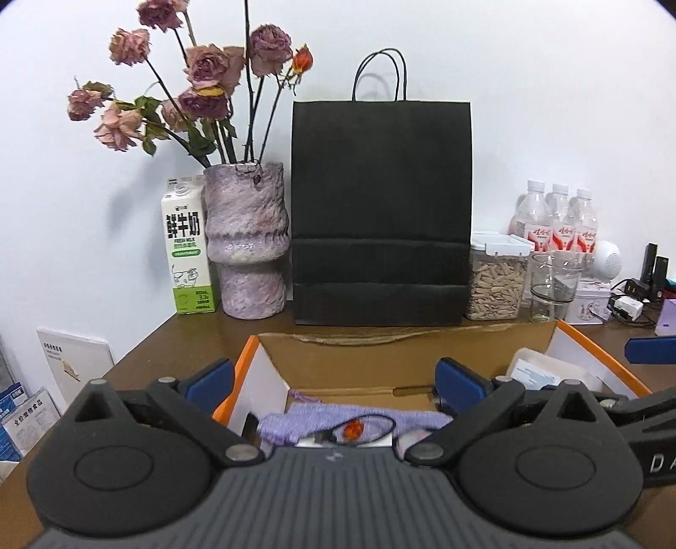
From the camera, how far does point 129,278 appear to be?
615 millimetres

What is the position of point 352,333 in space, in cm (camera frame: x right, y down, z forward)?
(2.3, 7.1, 44.3)

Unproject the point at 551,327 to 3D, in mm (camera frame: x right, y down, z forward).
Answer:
(239, 49, 289)

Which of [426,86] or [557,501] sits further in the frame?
[426,86]

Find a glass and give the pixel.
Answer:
(551, 287)

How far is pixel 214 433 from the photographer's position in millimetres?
65

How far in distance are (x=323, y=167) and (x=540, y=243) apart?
14.82 inches

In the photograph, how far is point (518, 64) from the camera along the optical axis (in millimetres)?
406

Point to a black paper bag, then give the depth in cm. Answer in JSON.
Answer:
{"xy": [380, 211], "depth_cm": 41.9}

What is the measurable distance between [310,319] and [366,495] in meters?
0.422

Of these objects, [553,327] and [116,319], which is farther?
[116,319]

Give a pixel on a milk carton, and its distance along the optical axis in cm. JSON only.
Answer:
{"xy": [188, 254], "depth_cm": 47.7}

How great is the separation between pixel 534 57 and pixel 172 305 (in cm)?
90.8

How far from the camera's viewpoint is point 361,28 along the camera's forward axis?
0.421 metres

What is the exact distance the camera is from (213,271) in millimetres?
505

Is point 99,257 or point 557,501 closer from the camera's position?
point 557,501

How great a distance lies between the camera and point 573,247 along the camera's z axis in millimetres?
457

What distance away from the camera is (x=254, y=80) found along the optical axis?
1.520ft

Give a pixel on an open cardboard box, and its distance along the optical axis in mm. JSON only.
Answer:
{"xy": [406, 359], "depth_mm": 295}

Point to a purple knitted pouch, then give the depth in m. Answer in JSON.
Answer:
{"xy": [317, 417], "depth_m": 0.215}

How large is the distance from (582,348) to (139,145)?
0.798 metres

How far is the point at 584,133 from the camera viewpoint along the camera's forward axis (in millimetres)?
427
